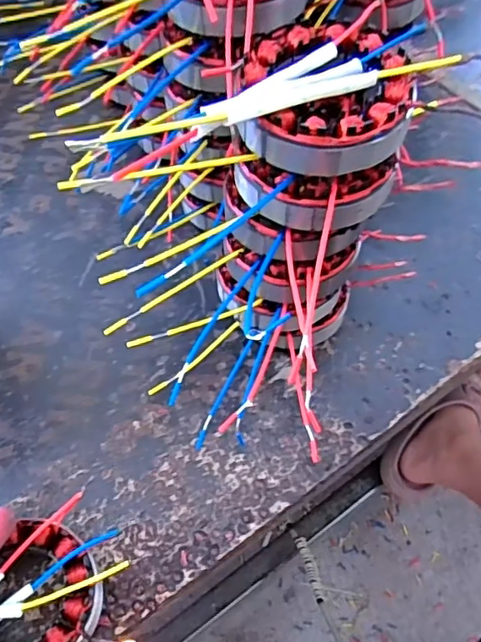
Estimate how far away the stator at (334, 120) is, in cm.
28.1
